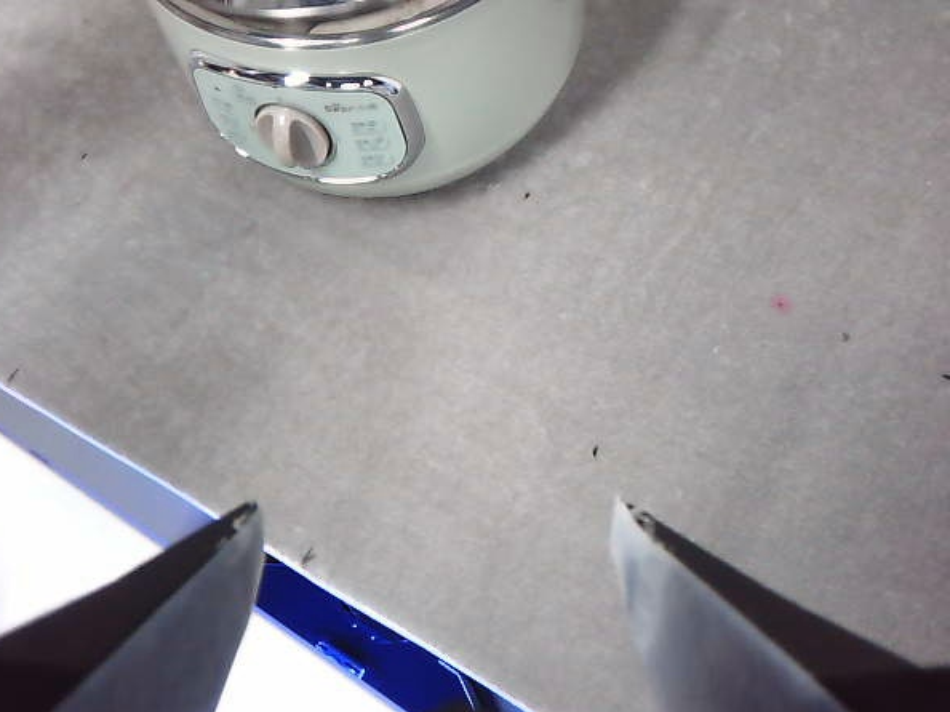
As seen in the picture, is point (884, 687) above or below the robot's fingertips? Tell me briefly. In the picture, point (884, 687) is below the robot's fingertips.
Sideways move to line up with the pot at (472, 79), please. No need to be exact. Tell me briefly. For the pot at (472, 79): 11 mm right.
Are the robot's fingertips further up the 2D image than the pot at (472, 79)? No.
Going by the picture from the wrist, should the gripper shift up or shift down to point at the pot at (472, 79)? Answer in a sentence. Head up to aim at the pot at (472, 79).
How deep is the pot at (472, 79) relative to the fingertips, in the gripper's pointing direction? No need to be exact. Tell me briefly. 273 mm ahead.
